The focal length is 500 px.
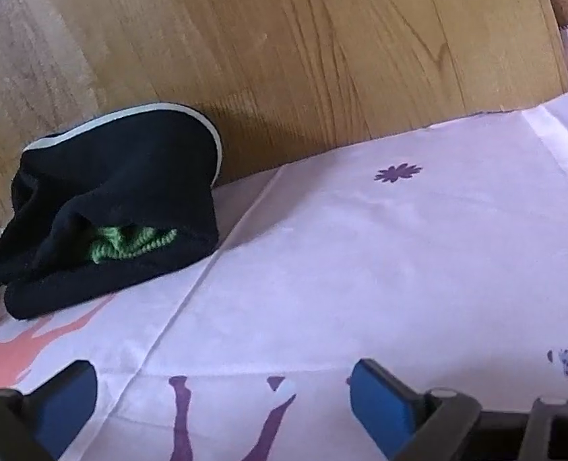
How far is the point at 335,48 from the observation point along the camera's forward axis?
47.0cm

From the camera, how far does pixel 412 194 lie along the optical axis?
345 mm

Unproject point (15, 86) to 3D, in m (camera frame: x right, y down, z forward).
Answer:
(-0.344, -0.197, 0.570)

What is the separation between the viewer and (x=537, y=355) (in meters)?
0.176

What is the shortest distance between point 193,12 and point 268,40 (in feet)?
0.282

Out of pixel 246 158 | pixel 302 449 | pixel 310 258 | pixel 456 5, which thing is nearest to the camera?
pixel 302 449

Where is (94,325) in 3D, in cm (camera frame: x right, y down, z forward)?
(-13.2, 6.5, 32.7)

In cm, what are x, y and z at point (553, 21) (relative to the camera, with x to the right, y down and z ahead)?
(25.8, -20.4, 39.9)

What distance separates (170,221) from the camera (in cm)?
36.4

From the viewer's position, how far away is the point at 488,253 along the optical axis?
249 millimetres

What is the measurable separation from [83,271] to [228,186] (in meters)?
0.198

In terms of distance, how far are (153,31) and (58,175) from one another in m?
0.187

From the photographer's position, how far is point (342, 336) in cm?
23.3

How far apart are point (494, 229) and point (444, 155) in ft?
0.448

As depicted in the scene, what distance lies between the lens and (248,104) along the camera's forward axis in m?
0.516

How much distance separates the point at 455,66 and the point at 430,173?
0.151 metres

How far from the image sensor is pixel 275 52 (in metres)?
0.485

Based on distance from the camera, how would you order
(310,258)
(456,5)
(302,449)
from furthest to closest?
(456,5) → (310,258) → (302,449)

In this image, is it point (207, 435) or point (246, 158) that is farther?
point (246, 158)

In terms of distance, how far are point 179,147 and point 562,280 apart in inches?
13.06

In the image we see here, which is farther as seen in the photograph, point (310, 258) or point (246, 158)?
point (246, 158)

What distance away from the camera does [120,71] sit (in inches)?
20.89

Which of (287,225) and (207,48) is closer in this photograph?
(287,225)
